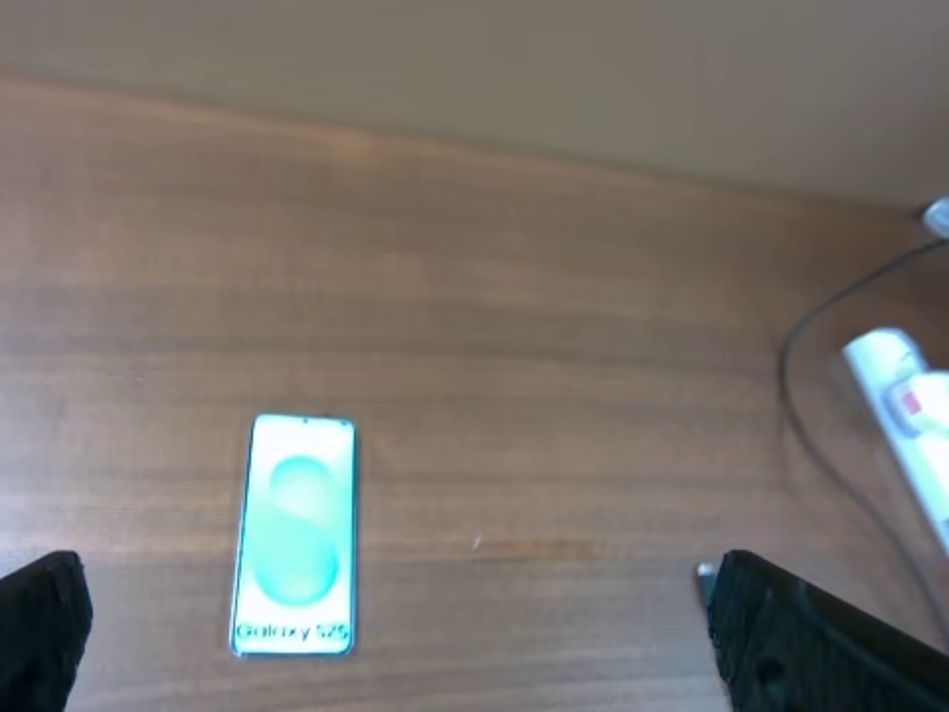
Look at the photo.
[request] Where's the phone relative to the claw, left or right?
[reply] left
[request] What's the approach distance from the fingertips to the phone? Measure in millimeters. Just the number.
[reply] 224
